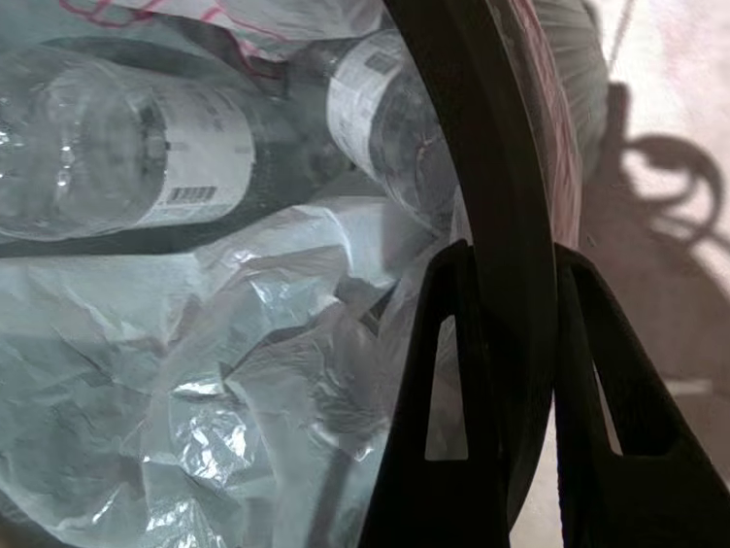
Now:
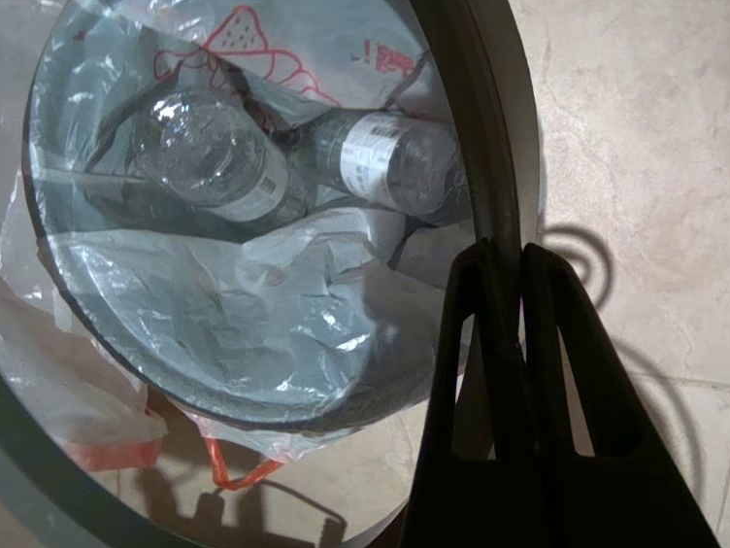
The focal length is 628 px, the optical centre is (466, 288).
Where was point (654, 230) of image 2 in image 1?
out of view
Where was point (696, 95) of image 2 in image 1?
out of view
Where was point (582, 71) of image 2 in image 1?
out of view
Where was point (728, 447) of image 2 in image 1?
out of view
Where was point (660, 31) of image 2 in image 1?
out of view
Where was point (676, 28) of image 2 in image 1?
out of view
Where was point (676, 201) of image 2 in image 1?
out of view
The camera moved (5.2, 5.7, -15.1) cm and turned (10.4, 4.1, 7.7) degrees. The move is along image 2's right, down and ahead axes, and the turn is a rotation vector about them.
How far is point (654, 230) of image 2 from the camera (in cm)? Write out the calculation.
In image 1: out of view, so can't triangulate
Depth ≈ 56.9 cm
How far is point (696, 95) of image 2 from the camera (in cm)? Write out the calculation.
In image 1: out of view, so can't triangulate
Depth ≈ 54.1 cm
